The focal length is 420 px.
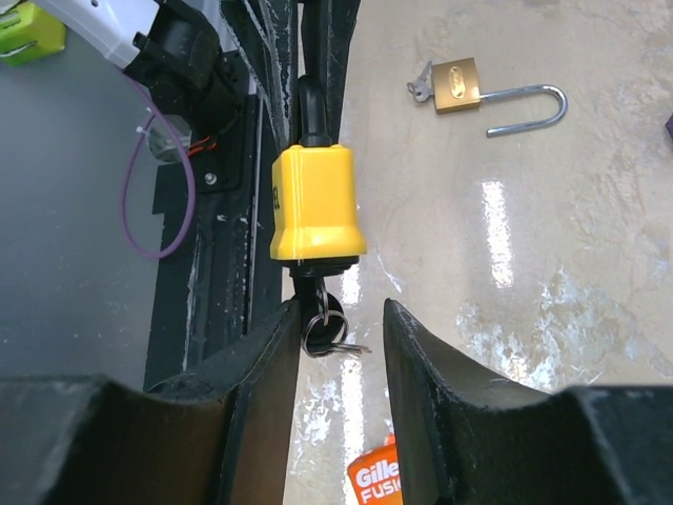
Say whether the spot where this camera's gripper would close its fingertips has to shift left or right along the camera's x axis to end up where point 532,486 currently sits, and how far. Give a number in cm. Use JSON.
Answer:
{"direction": "right", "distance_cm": 1.9}

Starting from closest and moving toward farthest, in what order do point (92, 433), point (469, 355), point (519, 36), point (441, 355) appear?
point (92, 433), point (441, 355), point (469, 355), point (519, 36)

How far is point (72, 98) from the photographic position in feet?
1.948

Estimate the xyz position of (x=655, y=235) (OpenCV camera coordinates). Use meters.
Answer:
(0.269, -0.021, 0.354)

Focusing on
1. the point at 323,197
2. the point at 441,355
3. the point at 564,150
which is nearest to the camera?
the point at 441,355

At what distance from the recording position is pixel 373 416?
37.1 centimetres

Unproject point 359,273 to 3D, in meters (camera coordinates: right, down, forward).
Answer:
(0.014, 0.014, 0.413)

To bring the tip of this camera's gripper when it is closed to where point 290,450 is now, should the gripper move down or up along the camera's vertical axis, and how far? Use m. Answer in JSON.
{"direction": "down", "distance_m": 0.160}

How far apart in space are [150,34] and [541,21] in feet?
1.302

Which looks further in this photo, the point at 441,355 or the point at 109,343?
the point at 109,343

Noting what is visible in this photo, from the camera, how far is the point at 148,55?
364 millimetres

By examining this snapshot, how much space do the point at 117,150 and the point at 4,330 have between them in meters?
0.261

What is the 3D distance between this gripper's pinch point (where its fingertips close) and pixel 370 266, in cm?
26.4

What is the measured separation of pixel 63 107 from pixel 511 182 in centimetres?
61.9

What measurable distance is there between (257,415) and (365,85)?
0.463 metres

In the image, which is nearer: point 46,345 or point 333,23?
point 333,23

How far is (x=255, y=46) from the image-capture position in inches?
6.13

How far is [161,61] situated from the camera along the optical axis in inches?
14.60

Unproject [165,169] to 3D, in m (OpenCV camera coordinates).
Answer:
(-0.220, -0.109, 0.506)

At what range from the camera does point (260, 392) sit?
77 mm

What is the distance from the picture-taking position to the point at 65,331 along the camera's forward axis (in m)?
0.476

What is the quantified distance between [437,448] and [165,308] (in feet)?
1.449

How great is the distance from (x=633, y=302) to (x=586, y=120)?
0.180 m

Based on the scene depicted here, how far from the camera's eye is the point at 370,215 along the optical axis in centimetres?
42.8

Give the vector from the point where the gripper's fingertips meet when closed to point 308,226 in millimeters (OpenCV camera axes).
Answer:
(-9, -27, -28)

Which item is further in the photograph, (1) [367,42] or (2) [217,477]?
(1) [367,42]

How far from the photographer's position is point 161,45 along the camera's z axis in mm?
371
